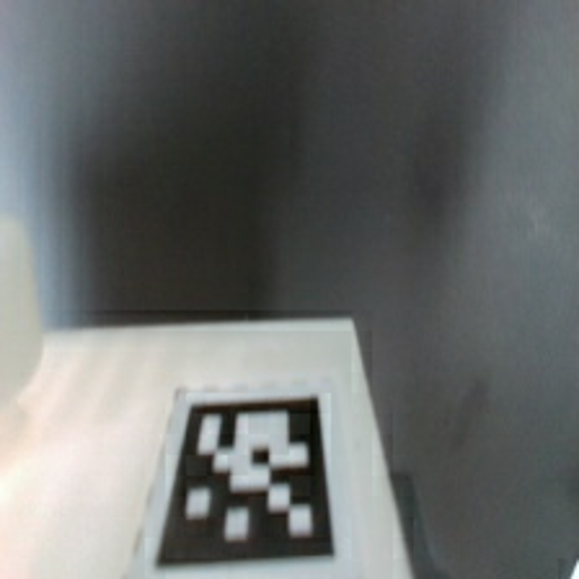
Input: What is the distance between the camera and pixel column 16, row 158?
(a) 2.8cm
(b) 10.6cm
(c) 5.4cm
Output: b
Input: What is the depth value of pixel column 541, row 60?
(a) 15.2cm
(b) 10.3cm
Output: b
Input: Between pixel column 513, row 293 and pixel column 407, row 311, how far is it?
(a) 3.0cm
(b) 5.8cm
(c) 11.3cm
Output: a
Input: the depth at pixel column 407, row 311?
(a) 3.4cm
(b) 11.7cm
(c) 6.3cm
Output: b
